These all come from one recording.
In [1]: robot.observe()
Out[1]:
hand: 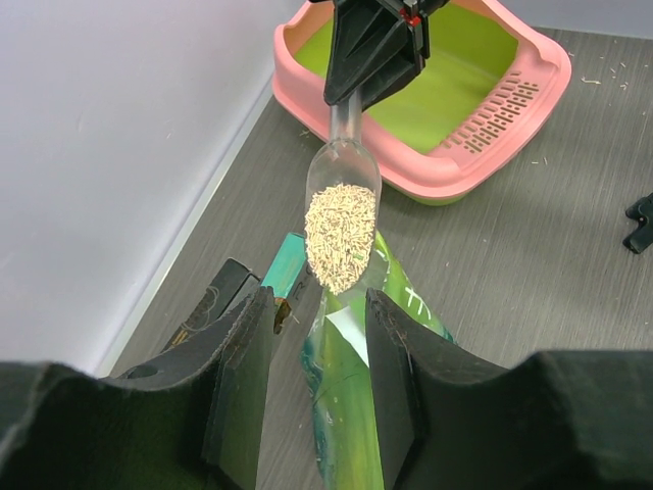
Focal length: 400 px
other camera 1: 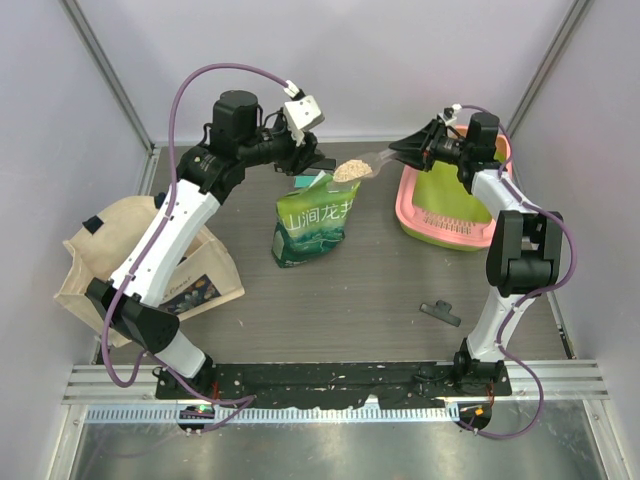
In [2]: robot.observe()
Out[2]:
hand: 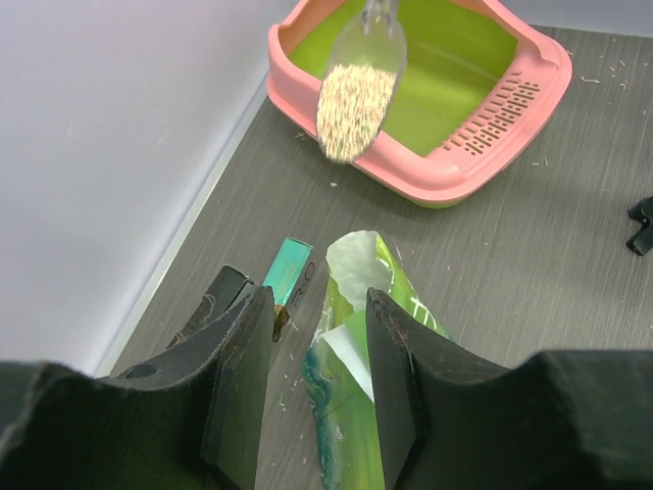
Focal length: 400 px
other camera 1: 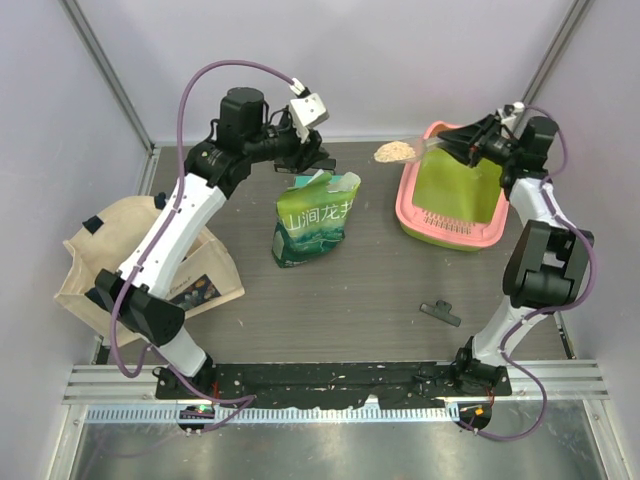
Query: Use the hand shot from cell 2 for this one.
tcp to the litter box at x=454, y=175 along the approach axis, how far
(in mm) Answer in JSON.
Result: {"estimate_mm": 261}
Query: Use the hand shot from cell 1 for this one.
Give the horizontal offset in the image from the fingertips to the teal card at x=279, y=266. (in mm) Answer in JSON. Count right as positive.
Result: {"right_mm": -56}
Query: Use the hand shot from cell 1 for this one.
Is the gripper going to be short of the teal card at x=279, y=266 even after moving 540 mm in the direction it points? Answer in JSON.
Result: {"estimate": false}
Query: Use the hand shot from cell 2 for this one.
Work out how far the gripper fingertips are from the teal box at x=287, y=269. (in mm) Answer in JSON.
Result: {"estimate_mm": 358}
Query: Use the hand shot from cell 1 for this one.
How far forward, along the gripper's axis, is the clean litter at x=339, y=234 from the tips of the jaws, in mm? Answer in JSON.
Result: {"estimate_mm": 119}
